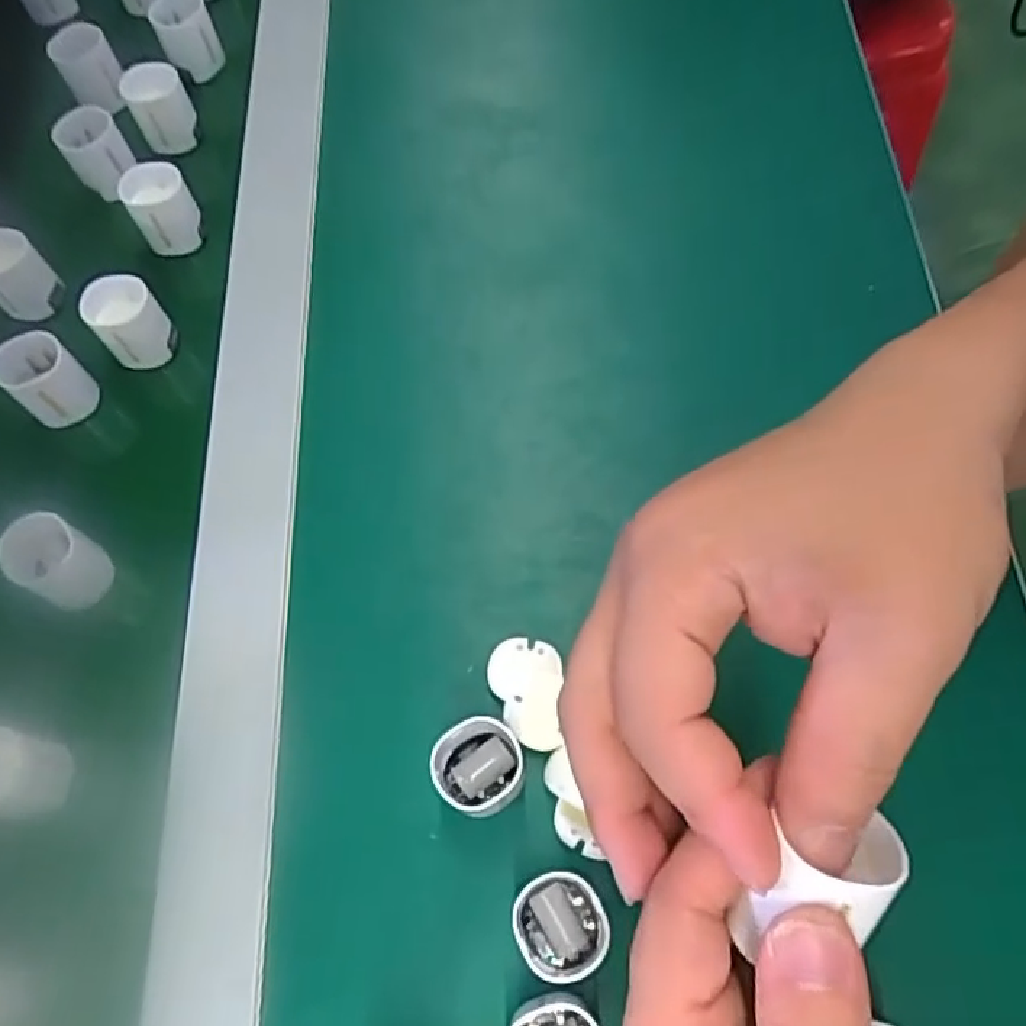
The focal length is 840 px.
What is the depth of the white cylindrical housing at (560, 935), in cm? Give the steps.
Edge pixels: (562, 871), (562, 985)
True span ≈ 3.8 cm
Span in the image = 985 − 871 = 114 px
Distance = focal length × true span ÷ span in the image = 840 × 3.8 ÷ 114 = 28.0 cm
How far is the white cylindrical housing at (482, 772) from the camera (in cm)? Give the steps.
Edge pixels: (476, 716), (476, 817)
True span ≈ 3.6 cm
Span in the image = 817 − 716 = 101 px
Distance = focal length × true span ÷ span in the image = 840 × 3.6 ÷ 101 = 29.9 cm
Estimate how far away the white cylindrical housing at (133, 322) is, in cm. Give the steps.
Edge pixels: (95, 279), (168, 363)
True span ≈ 5.1 cm
Span in the image = √((168 − 95)² + (363 − 279)²) = 111 px
Distance = focal length × true span ÷ span in the image = 840 × 5.1 ÷ 111 = 38.6 cm
